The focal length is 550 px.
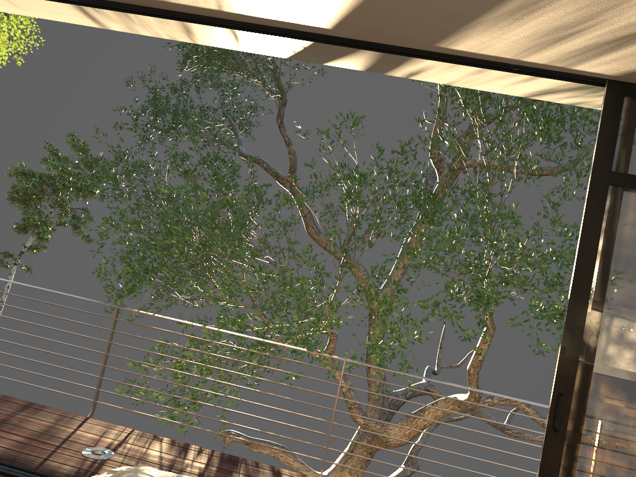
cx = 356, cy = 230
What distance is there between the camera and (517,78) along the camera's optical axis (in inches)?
116

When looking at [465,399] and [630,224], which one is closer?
[630,224]

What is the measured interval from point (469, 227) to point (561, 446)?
544 centimetres

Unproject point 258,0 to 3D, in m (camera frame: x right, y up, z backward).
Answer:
(-0.43, 1.02, -2.43)

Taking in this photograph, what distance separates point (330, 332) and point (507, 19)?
23.9 feet

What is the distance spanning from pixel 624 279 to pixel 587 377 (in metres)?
0.48

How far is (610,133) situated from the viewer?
8.44 ft

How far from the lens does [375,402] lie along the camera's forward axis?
11345mm

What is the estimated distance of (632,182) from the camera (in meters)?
2.54

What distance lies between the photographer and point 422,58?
2.80 m

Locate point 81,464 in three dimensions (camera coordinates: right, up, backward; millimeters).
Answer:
(-1506, -1281, -3006)

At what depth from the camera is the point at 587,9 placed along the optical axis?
1.84 meters

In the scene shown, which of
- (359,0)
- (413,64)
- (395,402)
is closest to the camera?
(359,0)

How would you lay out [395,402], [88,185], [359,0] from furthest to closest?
[88,185]
[395,402]
[359,0]

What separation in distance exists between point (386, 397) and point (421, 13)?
10.3 metres

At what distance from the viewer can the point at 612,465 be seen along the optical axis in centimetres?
242

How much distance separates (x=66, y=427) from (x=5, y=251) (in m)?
19.8

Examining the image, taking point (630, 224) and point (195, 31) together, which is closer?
point (630, 224)

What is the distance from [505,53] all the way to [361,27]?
2.20 feet

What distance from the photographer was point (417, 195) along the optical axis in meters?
7.16

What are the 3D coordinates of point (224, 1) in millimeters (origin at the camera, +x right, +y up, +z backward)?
(-611, 1061, -2547)

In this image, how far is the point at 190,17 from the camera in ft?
9.52
